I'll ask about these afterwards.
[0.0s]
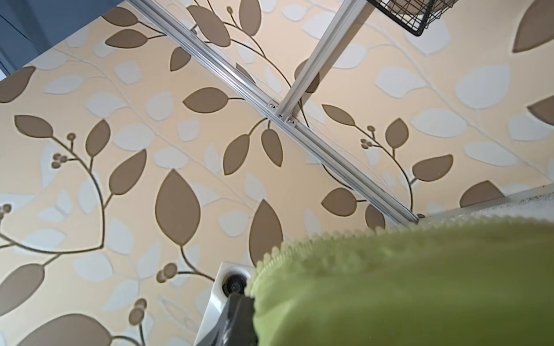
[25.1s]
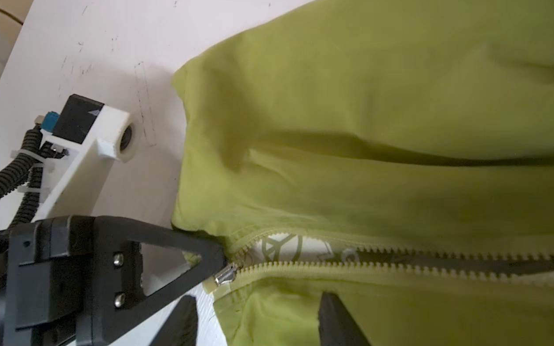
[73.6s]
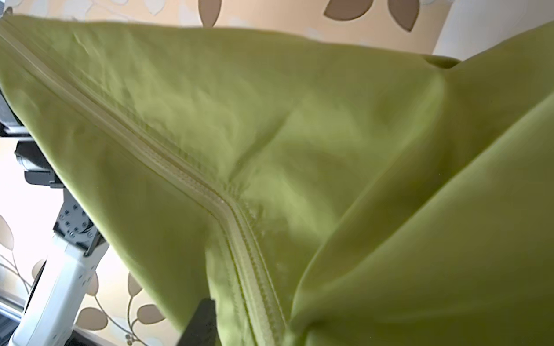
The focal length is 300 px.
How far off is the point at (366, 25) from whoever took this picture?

22.8 in

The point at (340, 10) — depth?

22.7 in

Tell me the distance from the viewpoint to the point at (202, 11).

23.6 in

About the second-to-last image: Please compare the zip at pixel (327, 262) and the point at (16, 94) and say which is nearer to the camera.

the zip at pixel (327, 262)

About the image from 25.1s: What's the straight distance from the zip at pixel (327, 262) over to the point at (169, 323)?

4.4 in

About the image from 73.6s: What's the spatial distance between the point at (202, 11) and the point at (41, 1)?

15.8 in

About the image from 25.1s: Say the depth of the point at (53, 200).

6.8 in

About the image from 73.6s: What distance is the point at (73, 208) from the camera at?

15.2 in

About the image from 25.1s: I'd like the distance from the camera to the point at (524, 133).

5.5 in

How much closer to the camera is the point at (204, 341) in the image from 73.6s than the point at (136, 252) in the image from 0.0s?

20.0 in

